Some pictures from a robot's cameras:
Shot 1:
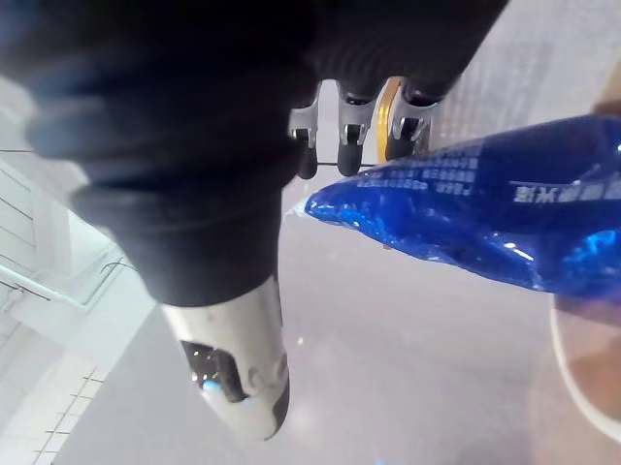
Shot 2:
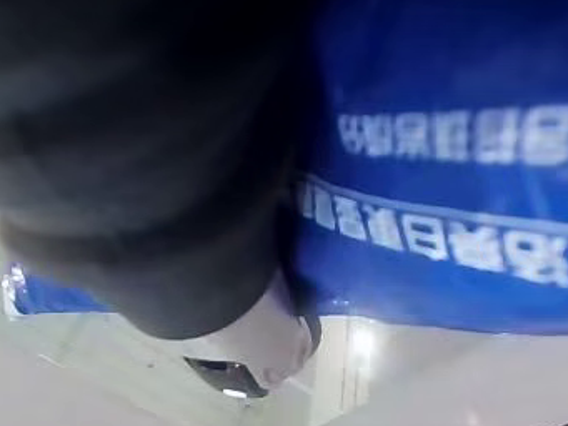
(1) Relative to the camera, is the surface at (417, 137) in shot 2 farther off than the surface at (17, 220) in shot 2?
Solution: Yes.
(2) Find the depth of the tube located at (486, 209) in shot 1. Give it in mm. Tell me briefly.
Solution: 79mm or so.
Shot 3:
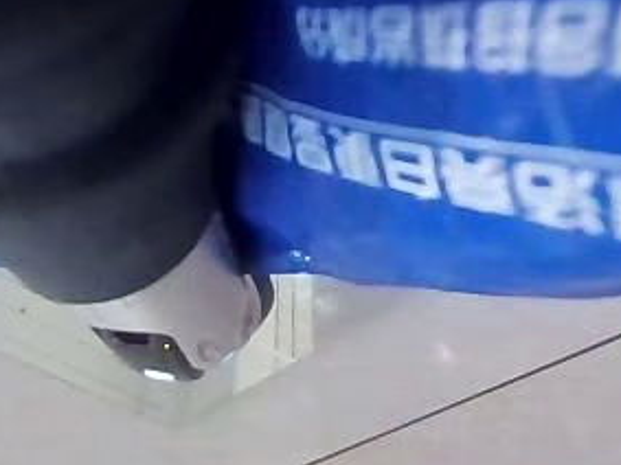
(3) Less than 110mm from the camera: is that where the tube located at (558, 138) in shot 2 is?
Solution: Yes.
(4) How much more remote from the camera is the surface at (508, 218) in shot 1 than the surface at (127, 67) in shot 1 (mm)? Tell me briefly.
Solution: Roughly 43mm.
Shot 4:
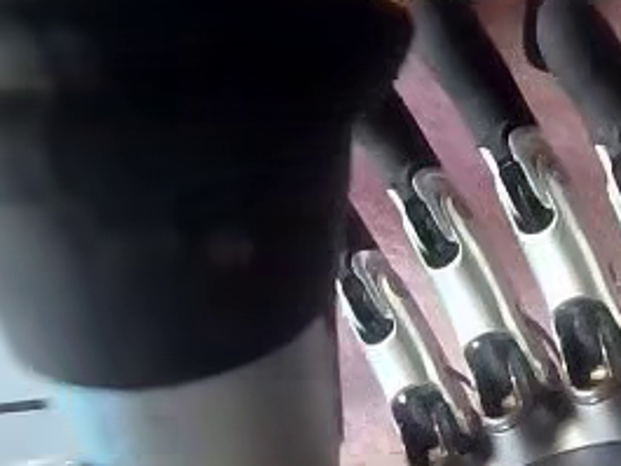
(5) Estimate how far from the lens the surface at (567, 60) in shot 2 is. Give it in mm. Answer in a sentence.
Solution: That's 74mm.
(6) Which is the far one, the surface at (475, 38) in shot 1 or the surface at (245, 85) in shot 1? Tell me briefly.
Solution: the surface at (475, 38) in shot 1
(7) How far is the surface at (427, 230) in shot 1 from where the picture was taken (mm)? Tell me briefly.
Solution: Looks like 90mm.
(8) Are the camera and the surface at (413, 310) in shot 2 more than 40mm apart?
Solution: Yes.
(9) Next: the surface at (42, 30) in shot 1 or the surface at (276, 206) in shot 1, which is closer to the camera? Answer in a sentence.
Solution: The surface at (42, 30) in shot 1 is nearer.
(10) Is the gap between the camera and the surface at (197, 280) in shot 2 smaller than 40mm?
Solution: No.
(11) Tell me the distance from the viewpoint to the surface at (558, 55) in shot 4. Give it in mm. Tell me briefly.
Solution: Around 144mm.
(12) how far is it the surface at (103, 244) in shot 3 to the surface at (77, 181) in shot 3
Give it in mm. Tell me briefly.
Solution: Close to 19mm.
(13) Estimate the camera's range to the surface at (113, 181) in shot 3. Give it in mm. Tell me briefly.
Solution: Estimated at 123mm.
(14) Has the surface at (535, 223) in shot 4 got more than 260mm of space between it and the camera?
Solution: No.
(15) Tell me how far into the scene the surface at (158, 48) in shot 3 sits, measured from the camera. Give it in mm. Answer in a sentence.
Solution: The surface at (158, 48) in shot 3 sits about 108mm away.
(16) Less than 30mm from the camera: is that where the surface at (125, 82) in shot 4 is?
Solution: No.
